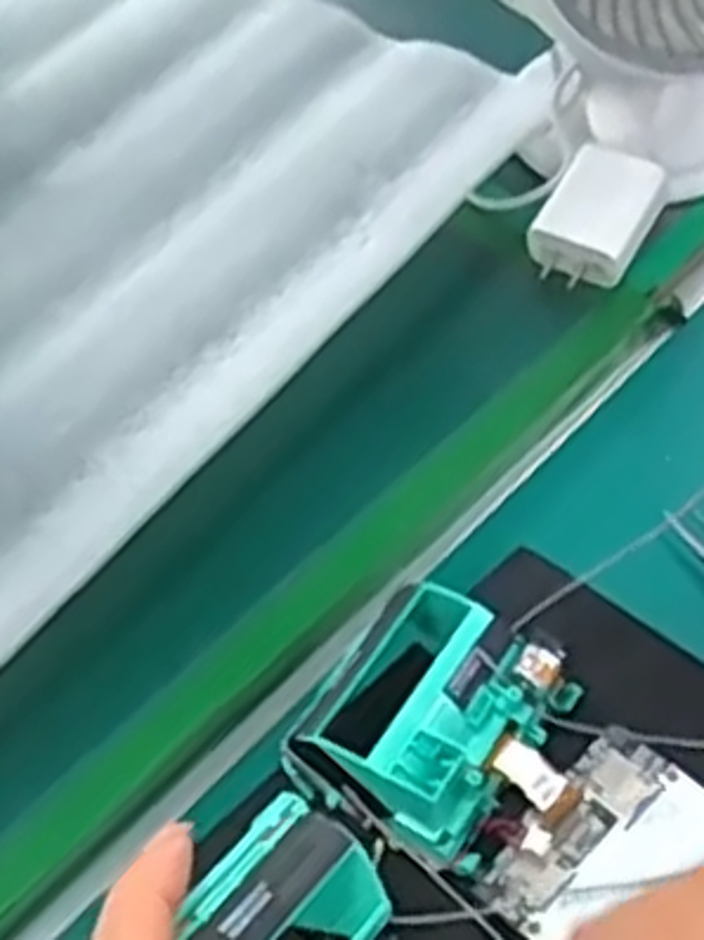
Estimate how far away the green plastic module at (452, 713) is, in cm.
40.3
